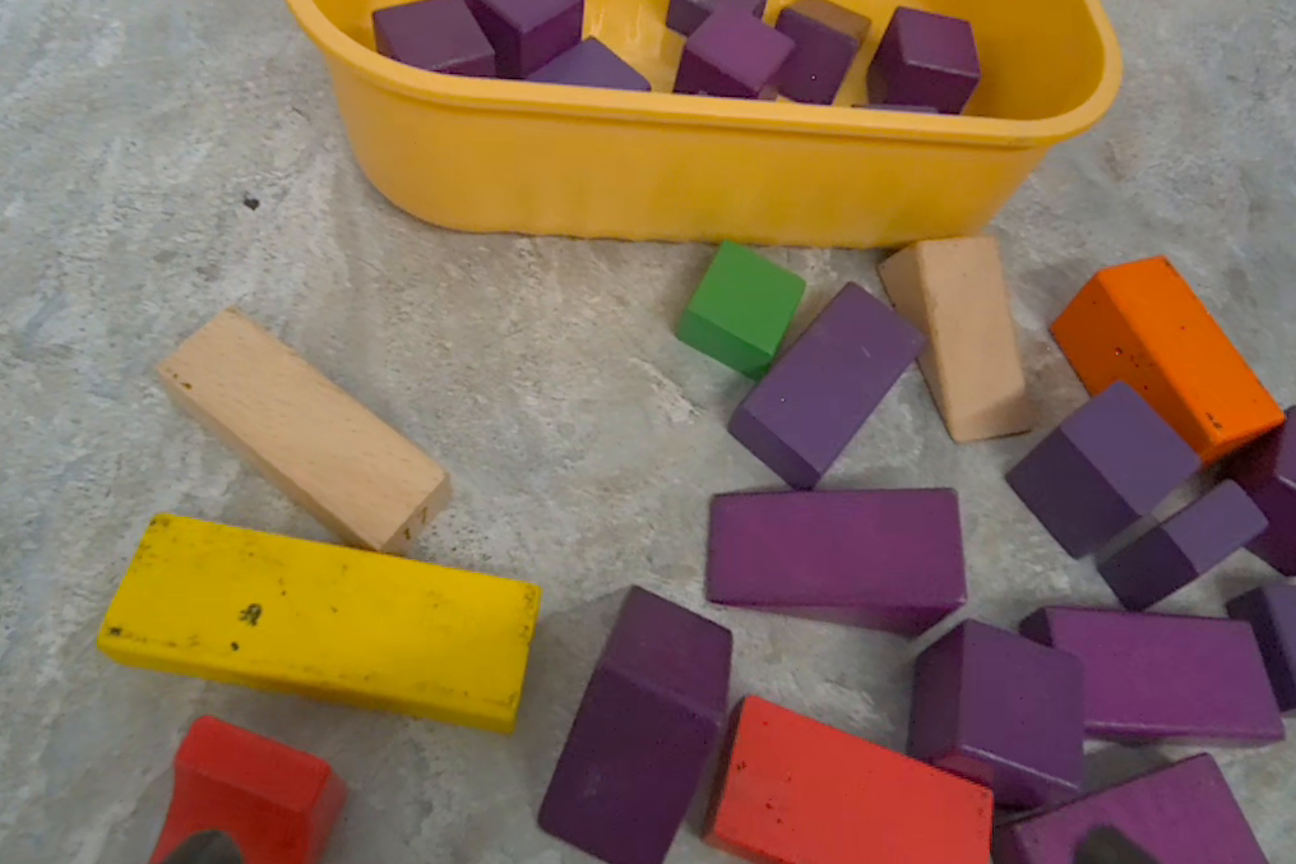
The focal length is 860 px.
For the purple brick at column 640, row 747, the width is 30 millimeters.
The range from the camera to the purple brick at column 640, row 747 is 181 millimeters.
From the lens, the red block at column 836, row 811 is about 187 millimeters away.
